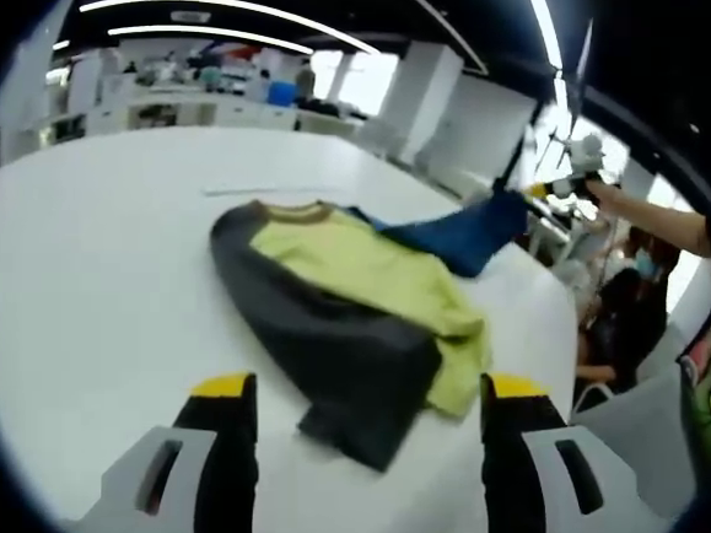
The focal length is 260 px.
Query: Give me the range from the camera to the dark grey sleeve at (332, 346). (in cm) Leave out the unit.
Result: 17.6
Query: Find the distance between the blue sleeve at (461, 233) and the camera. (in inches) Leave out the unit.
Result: 16.1
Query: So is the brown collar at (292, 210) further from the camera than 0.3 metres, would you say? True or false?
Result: True.
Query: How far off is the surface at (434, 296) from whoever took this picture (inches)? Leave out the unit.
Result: 12.1
